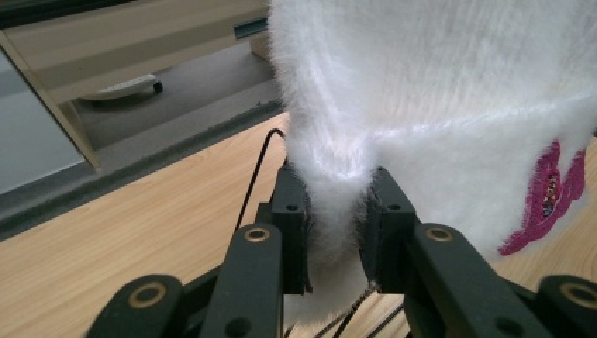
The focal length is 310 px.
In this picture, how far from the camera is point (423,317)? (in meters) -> 0.067m
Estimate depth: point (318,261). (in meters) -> 0.098m
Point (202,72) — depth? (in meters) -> 1.909m
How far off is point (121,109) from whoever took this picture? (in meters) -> 1.660m
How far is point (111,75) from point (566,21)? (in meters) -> 1.407m
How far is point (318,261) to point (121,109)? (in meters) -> 1.876m
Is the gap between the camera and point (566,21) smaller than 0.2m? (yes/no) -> yes
